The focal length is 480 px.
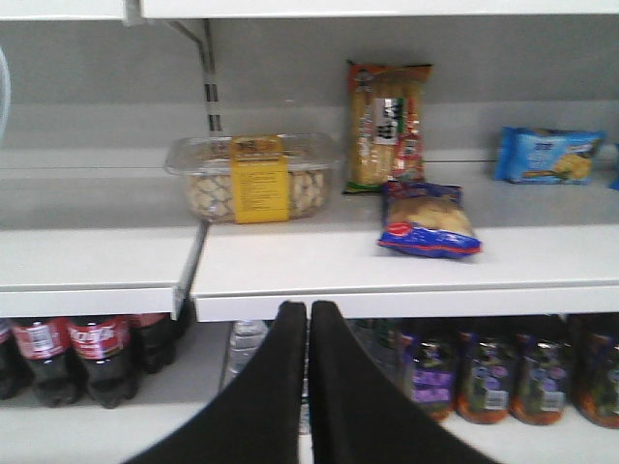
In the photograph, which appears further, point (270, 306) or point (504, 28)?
point (504, 28)

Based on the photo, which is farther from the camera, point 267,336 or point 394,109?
point 394,109

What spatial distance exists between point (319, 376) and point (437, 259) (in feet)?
1.60

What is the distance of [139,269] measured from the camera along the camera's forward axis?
1.834 feet

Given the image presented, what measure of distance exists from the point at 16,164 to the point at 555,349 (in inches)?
35.09

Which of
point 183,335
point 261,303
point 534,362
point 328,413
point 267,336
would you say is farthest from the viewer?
point 183,335

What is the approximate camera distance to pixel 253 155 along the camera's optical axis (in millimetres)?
644

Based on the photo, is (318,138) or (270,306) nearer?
(270,306)

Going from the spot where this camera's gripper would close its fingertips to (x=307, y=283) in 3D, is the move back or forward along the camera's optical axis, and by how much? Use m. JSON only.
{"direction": "forward", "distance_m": 0.404}

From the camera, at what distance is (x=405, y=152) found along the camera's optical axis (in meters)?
0.74

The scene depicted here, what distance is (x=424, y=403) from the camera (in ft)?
2.25

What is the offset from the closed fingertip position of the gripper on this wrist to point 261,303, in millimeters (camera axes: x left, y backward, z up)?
(51, -397, -64)

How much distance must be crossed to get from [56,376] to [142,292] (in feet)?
0.85

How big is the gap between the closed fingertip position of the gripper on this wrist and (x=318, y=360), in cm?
2.9

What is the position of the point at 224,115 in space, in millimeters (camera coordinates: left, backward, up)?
(139, -791, 167)

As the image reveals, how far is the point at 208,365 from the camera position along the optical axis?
2.538 feet

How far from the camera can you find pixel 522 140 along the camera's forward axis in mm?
748

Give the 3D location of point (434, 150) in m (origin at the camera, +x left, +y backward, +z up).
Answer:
(-0.219, -0.834, 0.115)

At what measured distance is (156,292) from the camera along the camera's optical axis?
0.53 metres

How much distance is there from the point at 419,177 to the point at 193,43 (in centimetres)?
40.6

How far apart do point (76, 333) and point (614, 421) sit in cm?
74.6

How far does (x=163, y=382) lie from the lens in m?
0.75

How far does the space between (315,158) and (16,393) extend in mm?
570

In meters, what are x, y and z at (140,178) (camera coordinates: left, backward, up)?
(0.289, -0.825, 0.065)

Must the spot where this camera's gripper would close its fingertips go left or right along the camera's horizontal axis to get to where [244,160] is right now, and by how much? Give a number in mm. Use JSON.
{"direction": "left", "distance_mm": 85}

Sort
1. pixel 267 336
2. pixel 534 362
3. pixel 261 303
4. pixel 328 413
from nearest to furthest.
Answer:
pixel 328 413
pixel 267 336
pixel 261 303
pixel 534 362

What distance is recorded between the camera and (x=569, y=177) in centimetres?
77.2
